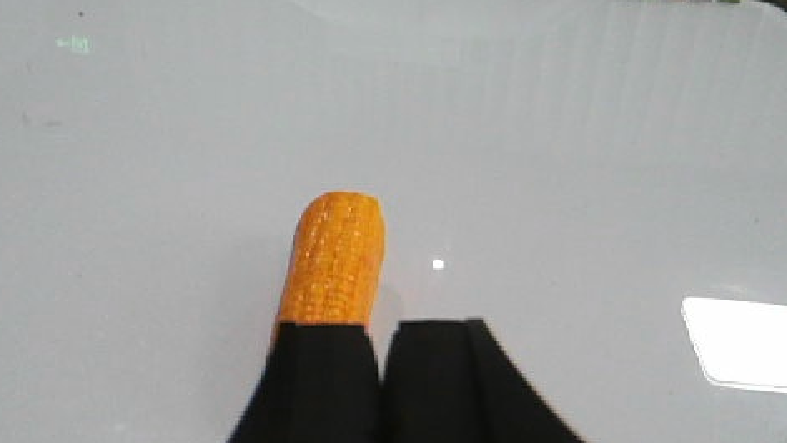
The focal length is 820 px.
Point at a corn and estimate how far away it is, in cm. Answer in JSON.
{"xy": [338, 240], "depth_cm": 37.3}
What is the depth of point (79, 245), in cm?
43.4
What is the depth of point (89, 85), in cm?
61.0
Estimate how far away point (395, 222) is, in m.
0.467
